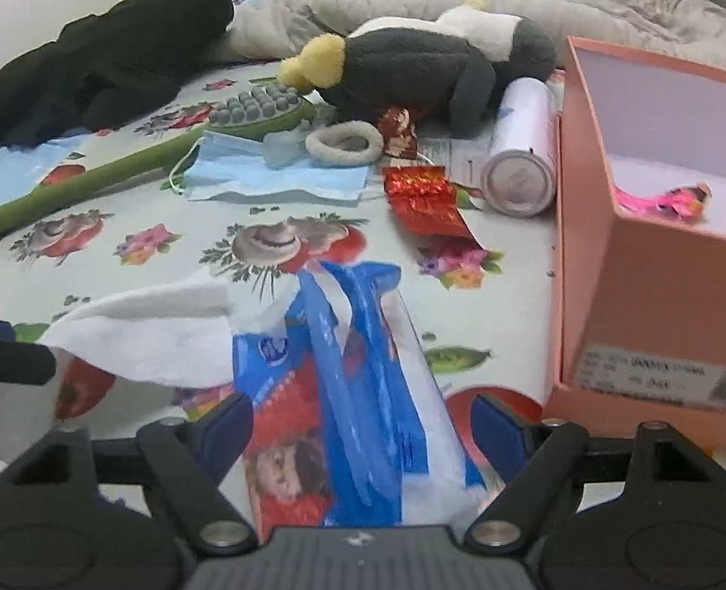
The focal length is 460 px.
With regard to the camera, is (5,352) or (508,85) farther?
(508,85)

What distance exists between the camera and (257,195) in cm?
39.3

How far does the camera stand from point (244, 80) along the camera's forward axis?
65.0cm

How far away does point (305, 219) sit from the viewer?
359 millimetres

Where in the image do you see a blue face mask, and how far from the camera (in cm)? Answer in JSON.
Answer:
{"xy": [274, 172], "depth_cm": 41.9}

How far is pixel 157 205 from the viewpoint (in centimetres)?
40.2

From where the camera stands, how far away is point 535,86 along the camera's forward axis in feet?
1.37

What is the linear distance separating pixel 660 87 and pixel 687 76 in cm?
3.3

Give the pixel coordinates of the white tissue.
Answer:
(156, 328)

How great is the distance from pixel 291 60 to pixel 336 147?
138 mm

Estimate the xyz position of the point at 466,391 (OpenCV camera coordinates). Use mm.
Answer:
(53, 49, 229)

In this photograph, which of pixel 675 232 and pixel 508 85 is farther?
pixel 508 85

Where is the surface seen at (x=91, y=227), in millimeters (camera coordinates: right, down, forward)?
(-259, -63, 385)

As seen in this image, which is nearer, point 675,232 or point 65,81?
point 675,232

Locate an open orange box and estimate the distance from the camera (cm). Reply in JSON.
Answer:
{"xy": [698, 309], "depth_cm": 13.7}

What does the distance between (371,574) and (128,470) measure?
55 millimetres

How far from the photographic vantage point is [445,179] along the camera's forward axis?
0.36m

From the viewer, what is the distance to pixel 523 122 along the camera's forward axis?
347mm

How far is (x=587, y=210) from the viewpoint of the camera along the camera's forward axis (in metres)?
0.19

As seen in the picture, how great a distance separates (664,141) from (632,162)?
0.04 metres
